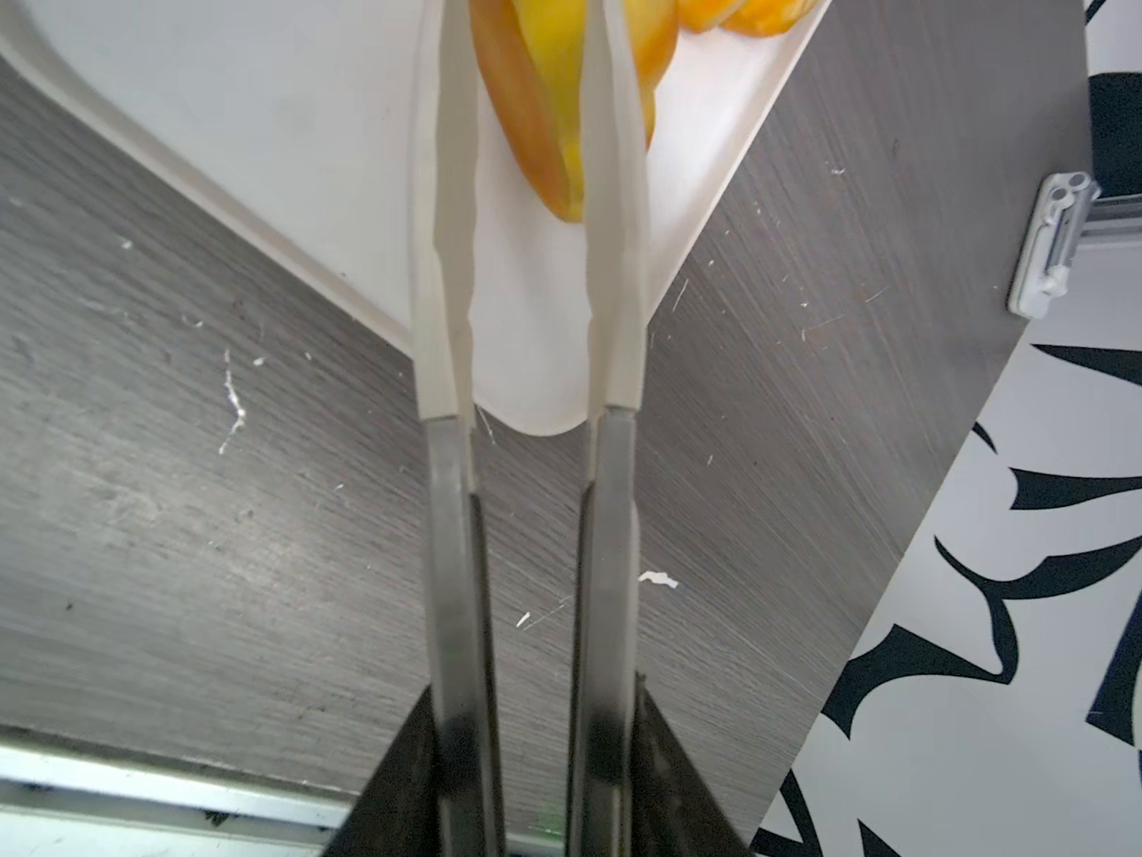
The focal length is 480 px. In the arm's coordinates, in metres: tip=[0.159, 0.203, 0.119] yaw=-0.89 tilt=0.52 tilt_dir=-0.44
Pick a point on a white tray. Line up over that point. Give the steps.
White tray: pixel (255, 96)
Going straight down, the gripper lands at: (398, 502)
Gap right in the image ~ -0.034 m
Gap up in the image ~ 0.128 m
Image right, in the arm's axes = (cos(yaw), sin(yaw)) = (cos(-0.89), sin(-0.89)) = (0.629, -0.777)
Image up, in the arm's axes = (-sin(yaw), cos(yaw)) = (0.777, 0.629)
Move = gap right * image right + gap up * image up = -0.034 * (0.629, -0.777) + 0.128 * (0.777, 0.629) = (0.078, 0.107) m
New position = tip + move = (0.159, 0.203) + (0.078, 0.107) = (0.237, 0.310) m
Distance to move = sqrt(0.078**2 + 0.107**2) = 0.132 m
Already lined up (within 0.02 m)? 0.132 >= 0.02, so no
